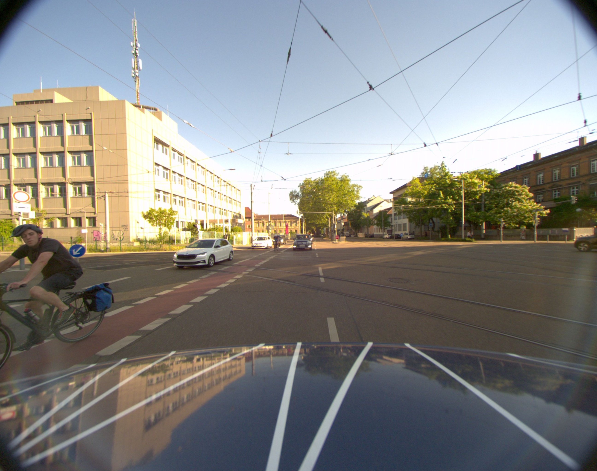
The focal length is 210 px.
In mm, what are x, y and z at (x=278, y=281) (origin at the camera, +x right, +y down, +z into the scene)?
(-773, 1571, 7499)

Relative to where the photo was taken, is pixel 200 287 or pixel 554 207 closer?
pixel 200 287

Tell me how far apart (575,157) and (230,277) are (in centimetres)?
6141

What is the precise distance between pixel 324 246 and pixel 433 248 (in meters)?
10.6

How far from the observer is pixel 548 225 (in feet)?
123

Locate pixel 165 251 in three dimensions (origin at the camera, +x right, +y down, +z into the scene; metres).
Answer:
(-14.19, 1.50, 22.17)

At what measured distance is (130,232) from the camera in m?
31.4

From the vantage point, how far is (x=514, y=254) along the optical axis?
1322 cm

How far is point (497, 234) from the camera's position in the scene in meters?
34.9

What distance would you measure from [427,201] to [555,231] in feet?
55.4

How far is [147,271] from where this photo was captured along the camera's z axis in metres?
10.2

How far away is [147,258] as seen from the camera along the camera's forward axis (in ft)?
52.8

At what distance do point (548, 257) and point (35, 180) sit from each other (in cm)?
5855

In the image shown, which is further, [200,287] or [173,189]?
[173,189]

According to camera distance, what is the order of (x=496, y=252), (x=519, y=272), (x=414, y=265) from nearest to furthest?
1. (x=519, y=272)
2. (x=414, y=265)
3. (x=496, y=252)

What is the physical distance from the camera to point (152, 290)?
6797mm

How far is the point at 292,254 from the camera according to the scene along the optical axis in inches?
690

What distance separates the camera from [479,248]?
17.9 m

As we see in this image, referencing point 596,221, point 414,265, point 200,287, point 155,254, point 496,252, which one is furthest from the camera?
point 596,221

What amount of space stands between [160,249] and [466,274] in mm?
27525

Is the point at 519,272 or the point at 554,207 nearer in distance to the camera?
the point at 519,272

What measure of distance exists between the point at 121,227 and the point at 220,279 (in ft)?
109

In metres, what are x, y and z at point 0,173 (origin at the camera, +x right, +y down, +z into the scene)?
(-46.05, -9.83, 32.27)
